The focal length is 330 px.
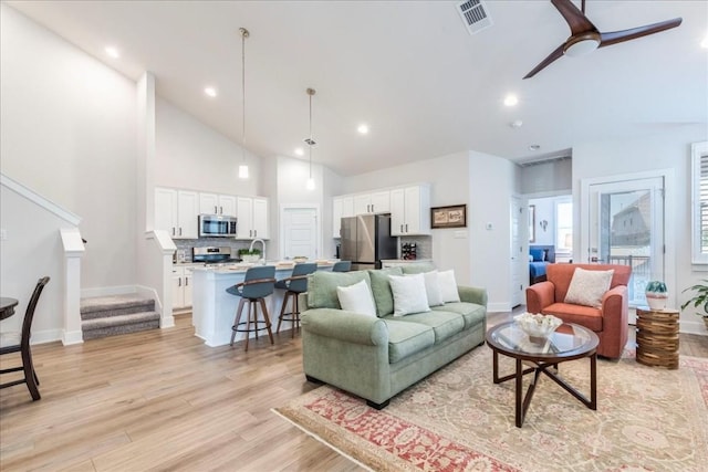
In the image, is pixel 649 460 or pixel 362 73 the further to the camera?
pixel 362 73

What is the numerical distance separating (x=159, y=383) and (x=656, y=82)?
601 centimetres

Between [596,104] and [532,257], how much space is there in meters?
5.23

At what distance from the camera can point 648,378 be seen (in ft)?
9.63

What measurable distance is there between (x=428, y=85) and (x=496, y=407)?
374cm

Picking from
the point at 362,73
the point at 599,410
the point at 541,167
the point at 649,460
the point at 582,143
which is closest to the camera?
the point at 649,460

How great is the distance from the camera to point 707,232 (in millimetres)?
4297

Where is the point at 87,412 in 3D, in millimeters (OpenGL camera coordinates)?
(-1977, -1315, -2438)

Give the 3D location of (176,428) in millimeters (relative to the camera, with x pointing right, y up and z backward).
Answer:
(-1206, -1308, -2229)

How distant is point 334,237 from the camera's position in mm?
7504

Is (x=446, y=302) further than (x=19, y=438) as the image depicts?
Yes

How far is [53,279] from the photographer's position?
13.8 ft

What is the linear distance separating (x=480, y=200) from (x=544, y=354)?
3896 mm

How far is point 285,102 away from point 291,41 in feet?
4.33

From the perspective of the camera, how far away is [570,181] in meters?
5.93

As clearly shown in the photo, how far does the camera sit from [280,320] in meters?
4.56

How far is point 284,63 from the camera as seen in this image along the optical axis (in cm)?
447

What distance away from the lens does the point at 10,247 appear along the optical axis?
3.97m

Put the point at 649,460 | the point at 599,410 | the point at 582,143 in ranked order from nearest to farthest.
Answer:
1. the point at 649,460
2. the point at 599,410
3. the point at 582,143

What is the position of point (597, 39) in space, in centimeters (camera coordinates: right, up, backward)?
(183, 147, -246)

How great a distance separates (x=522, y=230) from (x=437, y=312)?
408cm

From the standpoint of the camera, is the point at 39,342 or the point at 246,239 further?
the point at 246,239

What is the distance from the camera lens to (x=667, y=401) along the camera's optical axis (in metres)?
2.51
